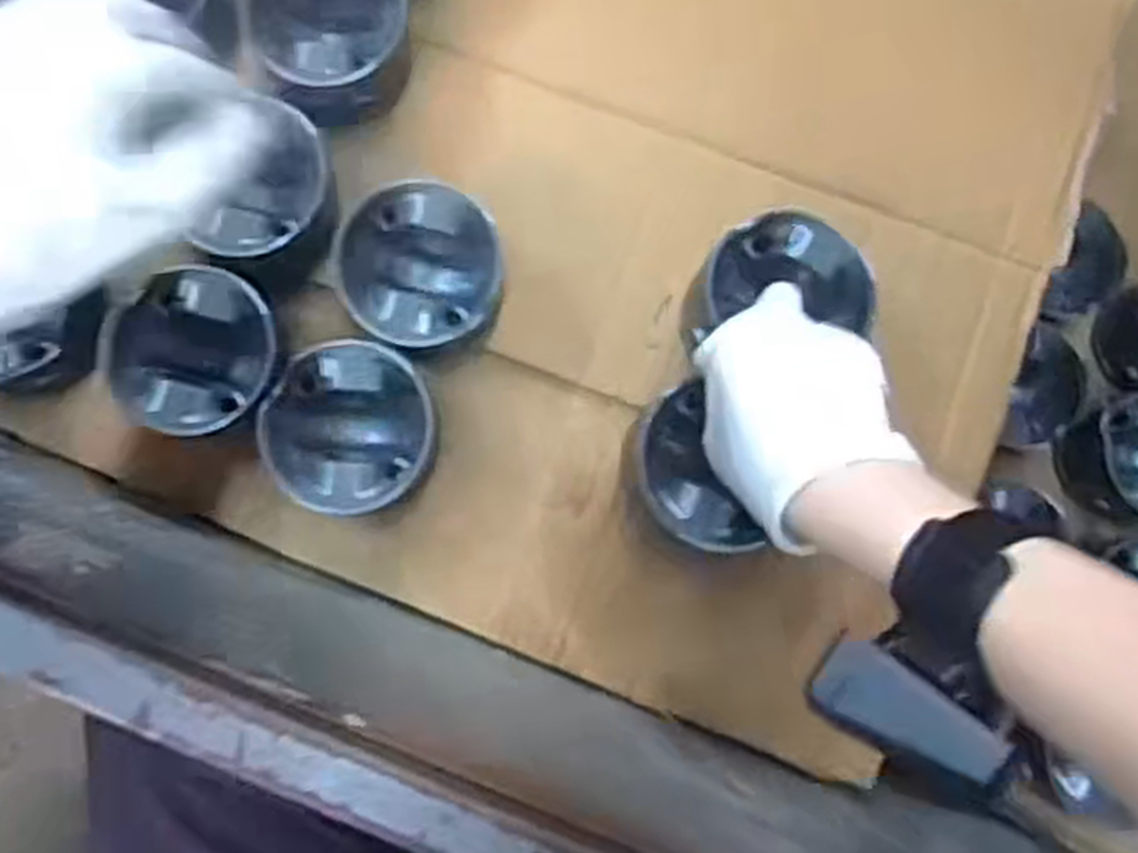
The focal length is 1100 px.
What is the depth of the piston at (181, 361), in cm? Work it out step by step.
Endpoints: (102, 352), (280, 352)
True span ≈ 9.7 cm
Span in pixels = 280 − 102 = 178 px
Distance = focal length × true span / span in pixels = 1100 × 9.7 / 178 = 59.9 cm
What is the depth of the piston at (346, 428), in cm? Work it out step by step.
Endpoints: (255, 428), (437, 428)
True span ≈ 9.8 cm
Span in pixels = 437 − 255 = 182 px
Distance = focal length × true span / span in pixels = 1100 × 9.8 / 182 = 59.2 cm
